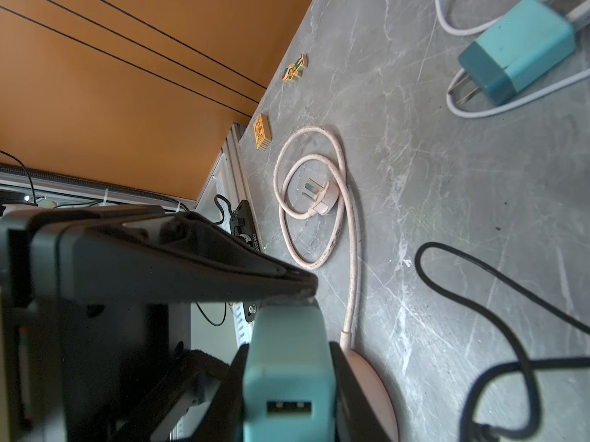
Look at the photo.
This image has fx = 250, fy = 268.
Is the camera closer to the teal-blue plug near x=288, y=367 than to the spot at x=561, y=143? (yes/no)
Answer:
yes
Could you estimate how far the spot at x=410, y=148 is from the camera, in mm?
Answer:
227 mm
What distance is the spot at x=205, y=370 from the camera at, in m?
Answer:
0.131 m
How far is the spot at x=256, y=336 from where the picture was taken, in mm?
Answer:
82 mm
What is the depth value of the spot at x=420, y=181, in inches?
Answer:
8.5 in
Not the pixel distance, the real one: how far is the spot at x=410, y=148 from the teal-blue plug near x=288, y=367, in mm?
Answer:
215 mm
